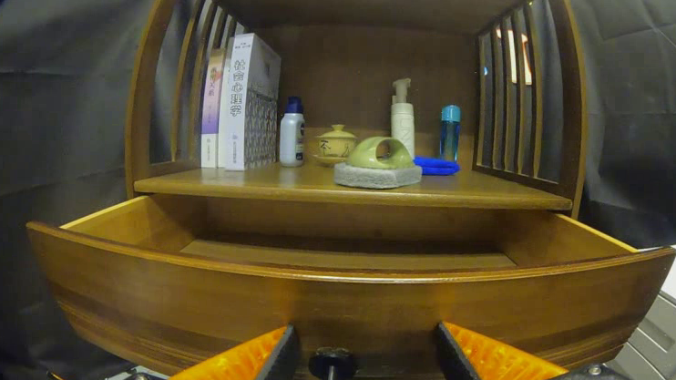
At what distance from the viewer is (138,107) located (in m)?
0.296

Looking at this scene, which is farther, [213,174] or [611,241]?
[213,174]

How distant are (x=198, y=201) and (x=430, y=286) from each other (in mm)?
411

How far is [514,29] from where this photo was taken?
36.7 centimetres

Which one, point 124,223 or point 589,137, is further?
point 589,137

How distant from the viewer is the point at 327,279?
134mm

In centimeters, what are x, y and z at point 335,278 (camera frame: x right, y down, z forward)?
(-0.2, 4.7, 13.4)

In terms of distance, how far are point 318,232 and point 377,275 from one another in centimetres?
34.0

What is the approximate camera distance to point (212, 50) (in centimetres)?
43.7

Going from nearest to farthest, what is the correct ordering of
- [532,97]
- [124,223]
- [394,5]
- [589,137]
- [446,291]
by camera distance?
[446,291]
[124,223]
[532,97]
[394,5]
[589,137]

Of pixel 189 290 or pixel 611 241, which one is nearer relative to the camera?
pixel 189 290

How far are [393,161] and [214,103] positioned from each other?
319 millimetres

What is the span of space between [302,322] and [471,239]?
0.391 m

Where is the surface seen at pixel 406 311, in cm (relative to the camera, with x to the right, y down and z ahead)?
(3.3, 6.9, 13.4)

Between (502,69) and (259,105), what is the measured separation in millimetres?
444

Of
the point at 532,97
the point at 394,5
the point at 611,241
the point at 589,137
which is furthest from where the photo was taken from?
the point at 589,137

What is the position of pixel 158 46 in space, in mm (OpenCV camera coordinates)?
(-242, -221, 298)

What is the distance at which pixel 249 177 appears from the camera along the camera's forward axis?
0.368m

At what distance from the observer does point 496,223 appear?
43.7 centimetres

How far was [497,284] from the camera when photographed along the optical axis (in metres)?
0.129

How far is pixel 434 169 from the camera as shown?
0.462 metres

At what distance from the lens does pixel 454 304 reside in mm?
132

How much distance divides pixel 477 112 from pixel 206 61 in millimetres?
551
